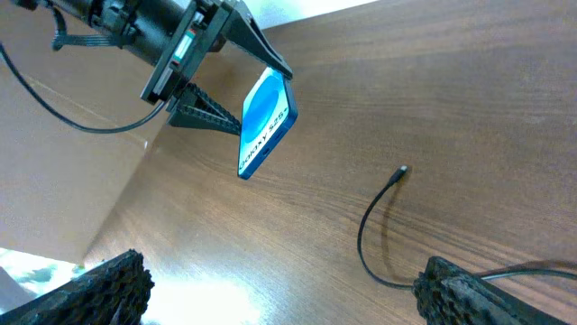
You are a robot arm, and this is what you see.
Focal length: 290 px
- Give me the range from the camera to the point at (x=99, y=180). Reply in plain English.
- It's 83.8 cm away.
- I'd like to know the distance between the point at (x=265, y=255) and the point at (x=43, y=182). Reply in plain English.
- About 68.8 cm, straight-line.
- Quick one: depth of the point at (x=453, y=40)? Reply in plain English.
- Roughly 41.1 cm from the viewpoint.
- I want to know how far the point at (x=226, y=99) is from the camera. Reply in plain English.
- Around 75.1 cm.
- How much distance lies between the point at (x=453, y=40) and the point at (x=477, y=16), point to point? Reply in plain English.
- Looks like 4.3 cm.
